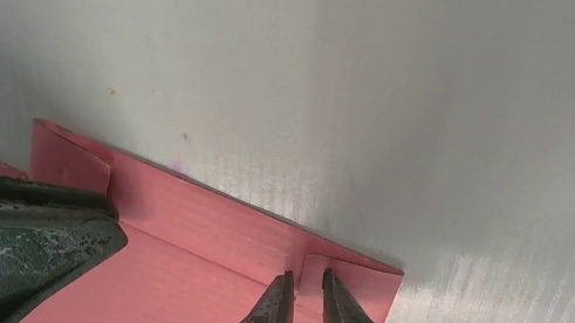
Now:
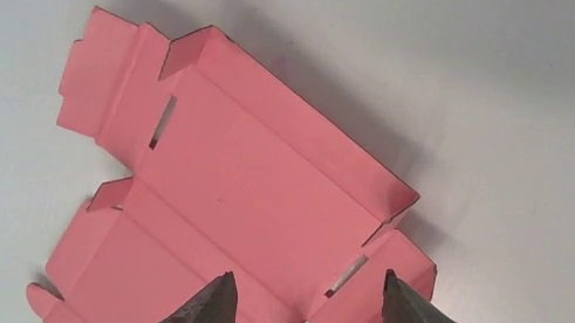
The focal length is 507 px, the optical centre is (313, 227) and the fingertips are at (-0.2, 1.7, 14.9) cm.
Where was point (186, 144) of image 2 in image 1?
[63, 315]
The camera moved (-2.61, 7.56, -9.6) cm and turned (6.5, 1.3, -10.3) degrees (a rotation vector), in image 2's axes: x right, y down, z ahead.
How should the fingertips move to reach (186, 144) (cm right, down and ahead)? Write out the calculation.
Match in image 1: (63, 315)
Lens distortion: small
With the camera's turn undone = (63, 315) rotated by (-6.5, -1.3, 10.3) degrees = (26, 327)
Disparity in y = 327 - 144 = 183 px
Pixels from centre = 327 - 227 = 100 px
Depth = (focal length · move down - pixels from centre · move ahead) / disparity = (507 · 7.56 - 100 · (-9.6)) / 183 = (3832.92 - (-960)) / 183 = 4792.92 / 183 = 26.2 cm
Right of the camera = (x - centre x) · depth / focal length = (186 - 313) · 26.2 / 507 = -6.6 cm
Down from the camera = (y - centre y) · depth / focal length = (144 - 227) · 26.2 / 507 = -4.3 cm
Offset = (right, down, depth) - fingertips = (-6.6, -4.3, 26.2) - (-0.2, 1.7, 14.9) = (-6.4, -6.0, 11.3) cm
Between the fingers? no
